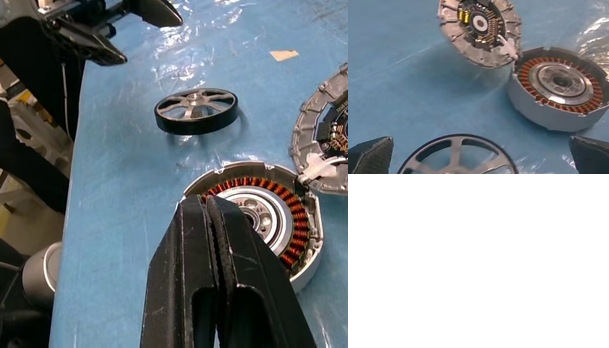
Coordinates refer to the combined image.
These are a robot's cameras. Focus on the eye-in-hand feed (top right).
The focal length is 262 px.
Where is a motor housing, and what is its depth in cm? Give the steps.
Position in the image: (530, 102)
Edge pixels: (514, 67), (605, 113)
Size in pixels = √((605 - 514)² + (113 - 67)²) = 102 px
Real size ≈ 8.7 cm
Distance from the camera = focal length · real size / size in pixels = 262 · 8.7 / 102 = 22.3 cm
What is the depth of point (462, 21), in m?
0.23
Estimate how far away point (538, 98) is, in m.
0.22
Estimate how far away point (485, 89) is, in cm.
26.0
